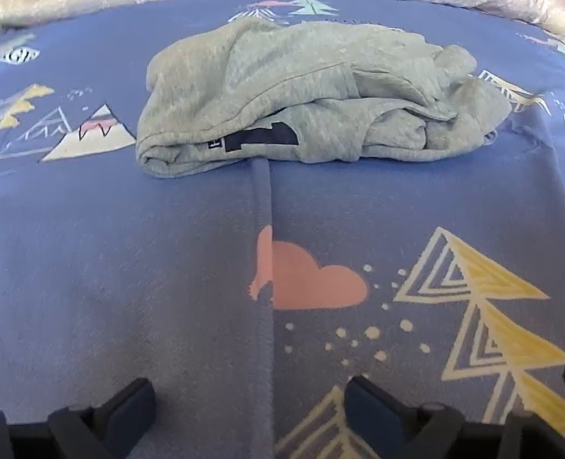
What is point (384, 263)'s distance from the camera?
205 millimetres

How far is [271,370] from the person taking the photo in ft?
0.508

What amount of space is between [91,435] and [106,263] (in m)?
0.141

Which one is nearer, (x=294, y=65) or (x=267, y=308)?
(x=267, y=308)

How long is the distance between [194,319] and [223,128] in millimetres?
134

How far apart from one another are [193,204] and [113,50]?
15.96 inches

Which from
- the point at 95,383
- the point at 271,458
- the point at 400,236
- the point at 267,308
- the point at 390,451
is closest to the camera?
the point at 390,451

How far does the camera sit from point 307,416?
14.0 centimetres

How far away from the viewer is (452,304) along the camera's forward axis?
184 millimetres

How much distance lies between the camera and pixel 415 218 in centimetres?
23.4

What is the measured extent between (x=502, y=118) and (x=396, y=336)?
0.722 ft

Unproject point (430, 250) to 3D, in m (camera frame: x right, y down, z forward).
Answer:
(0.080, 0.009, 0.214)

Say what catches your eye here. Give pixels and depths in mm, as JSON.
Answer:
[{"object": "blue blanket", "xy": [80, 271], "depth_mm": 199}]

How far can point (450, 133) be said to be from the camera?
271mm

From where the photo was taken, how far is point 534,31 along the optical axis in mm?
784

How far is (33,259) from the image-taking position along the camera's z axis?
206 mm

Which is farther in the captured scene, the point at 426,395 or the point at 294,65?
the point at 294,65

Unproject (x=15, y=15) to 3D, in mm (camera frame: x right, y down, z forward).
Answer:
(-625, -556, 754)
